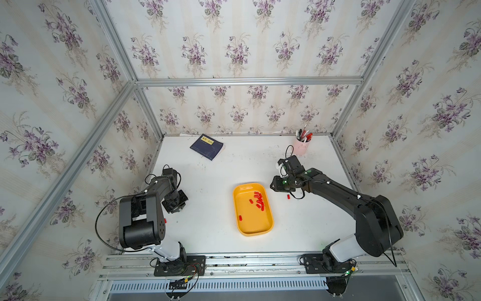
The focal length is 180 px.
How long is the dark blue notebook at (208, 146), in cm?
18.2
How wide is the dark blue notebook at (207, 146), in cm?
12.8
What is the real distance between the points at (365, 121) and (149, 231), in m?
1.113
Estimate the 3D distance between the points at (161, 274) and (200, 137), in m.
0.746
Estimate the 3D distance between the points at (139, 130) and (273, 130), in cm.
83.0
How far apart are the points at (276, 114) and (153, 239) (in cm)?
95.5
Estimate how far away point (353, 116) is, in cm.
110.1
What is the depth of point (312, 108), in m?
1.131
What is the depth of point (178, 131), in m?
1.243
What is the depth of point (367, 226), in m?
0.437
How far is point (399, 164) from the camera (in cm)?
81.4
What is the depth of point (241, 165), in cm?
109.0
